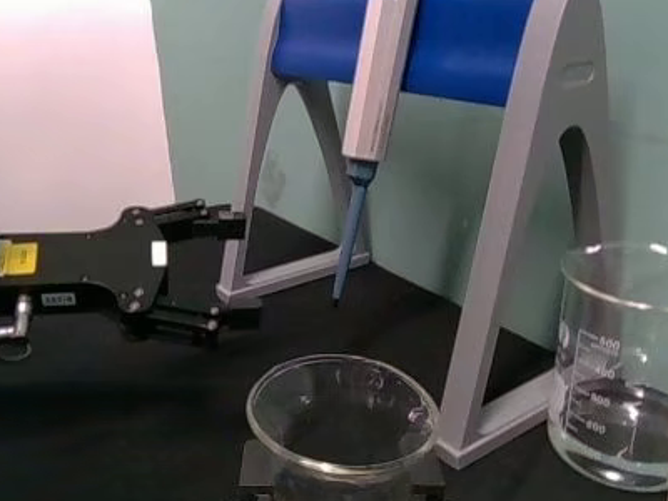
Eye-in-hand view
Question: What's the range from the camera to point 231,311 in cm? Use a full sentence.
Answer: As far as I can tell, point 231,311 is 35.3 centimetres from the camera.

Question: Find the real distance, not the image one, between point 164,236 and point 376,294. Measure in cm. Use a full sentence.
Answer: From point 164,236 to point 376,294 it is 26.3 centimetres.

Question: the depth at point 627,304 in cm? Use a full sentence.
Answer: The camera is separated from point 627,304 by 33.0 centimetres.

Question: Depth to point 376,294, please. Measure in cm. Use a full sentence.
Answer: Point 376,294 has a depth from the camera of 61.6 centimetres.

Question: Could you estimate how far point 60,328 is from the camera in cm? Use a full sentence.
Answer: Seen from the camera, point 60,328 lies at a depth of 55.6 centimetres.

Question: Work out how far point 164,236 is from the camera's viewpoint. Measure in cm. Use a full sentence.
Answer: The range from the camera to point 164,236 is 40.1 centimetres.

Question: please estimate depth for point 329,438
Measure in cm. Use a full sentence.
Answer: The distance from the camera to point 329,438 comes out to 17.4 centimetres.

